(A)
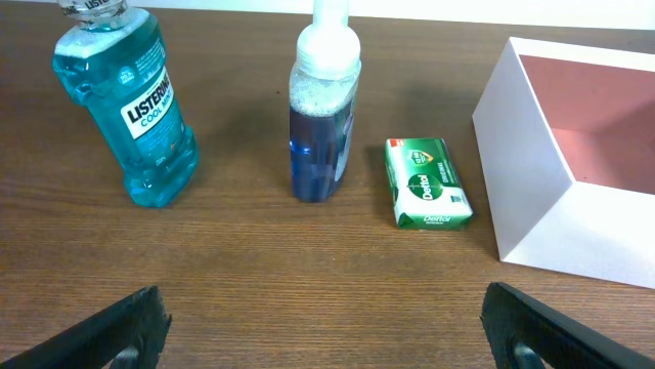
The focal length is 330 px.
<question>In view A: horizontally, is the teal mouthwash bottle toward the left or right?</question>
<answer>Left.</answer>
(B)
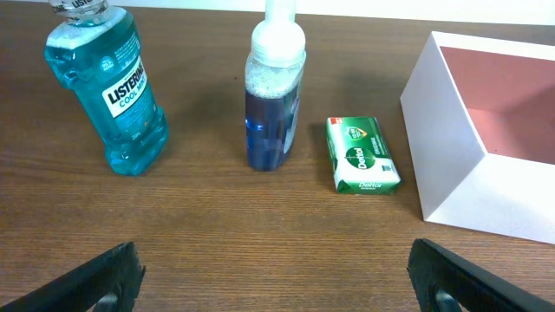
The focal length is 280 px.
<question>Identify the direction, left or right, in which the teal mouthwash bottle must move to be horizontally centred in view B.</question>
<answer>Right.</answer>
